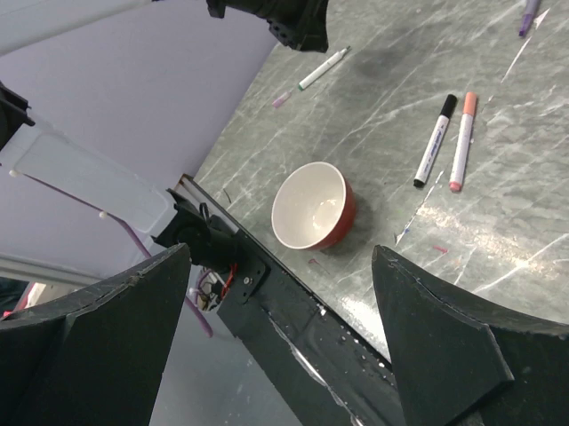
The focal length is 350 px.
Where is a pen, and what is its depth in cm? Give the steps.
Pixel: (433, 145)
Opposite edges: (417, 186), (453, 95)
Apparent span = sqrt((453 - 417)**2 + (186 - 95)**2) = 98 px
True span ~ 12.3 cm
Depth = focal length * true span / apparent span = 350 * 12.3 / 98 = 43.9 cm
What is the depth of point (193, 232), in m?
0.50
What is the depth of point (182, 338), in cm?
59.5
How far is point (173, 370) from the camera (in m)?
0.58
